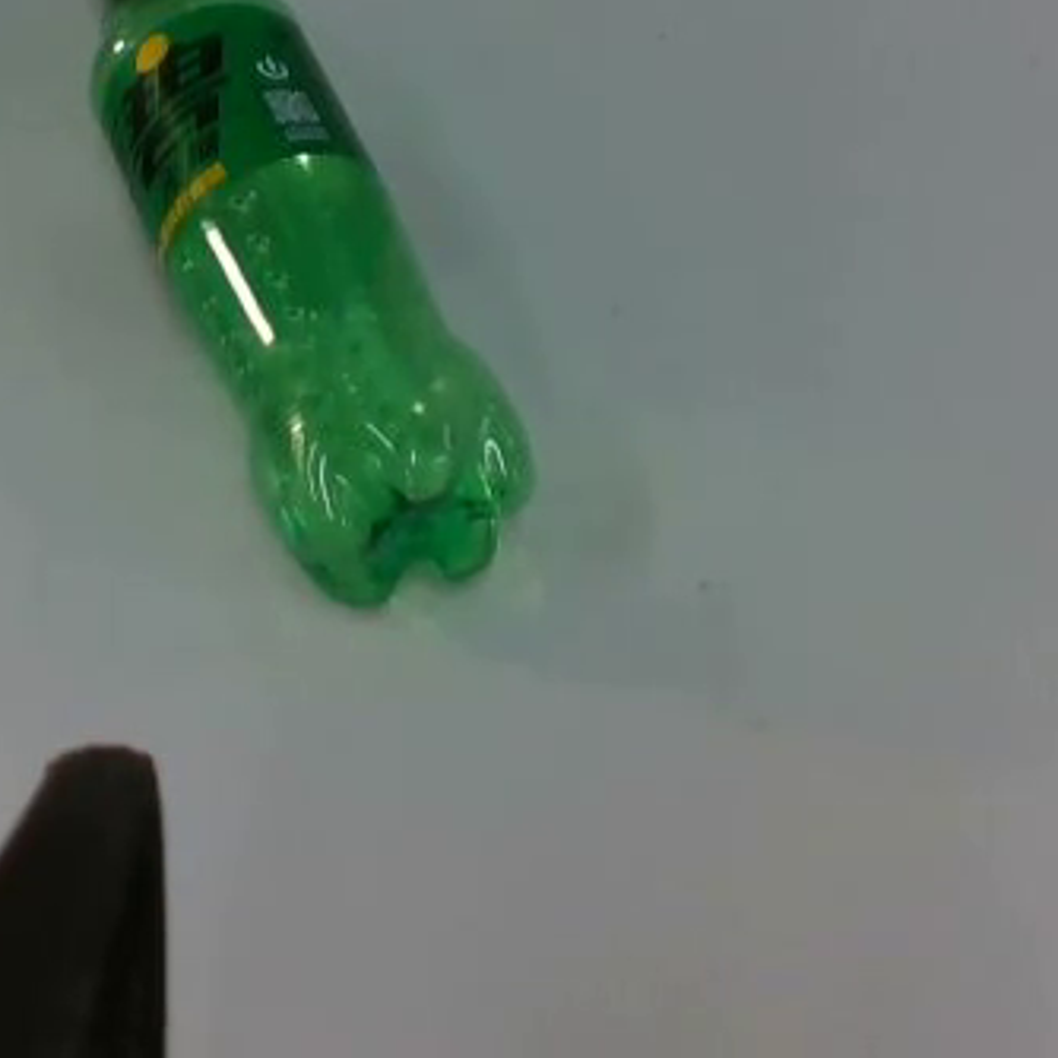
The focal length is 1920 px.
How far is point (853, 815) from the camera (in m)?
0.421
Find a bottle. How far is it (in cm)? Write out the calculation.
Pixel: (388, 438)
Edge pixels: (176, 290), (379, 180)
Size in pixels = sqrt((379 - 176)^2 + (290 - 180)^2) = 231 px
True size ≈ 5.7 cm
Distance = focal length * true size / size in pixels = 1920 * 5.7 / 231 = 47.4 cm
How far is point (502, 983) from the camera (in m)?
0.397
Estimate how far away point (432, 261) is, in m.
0.527
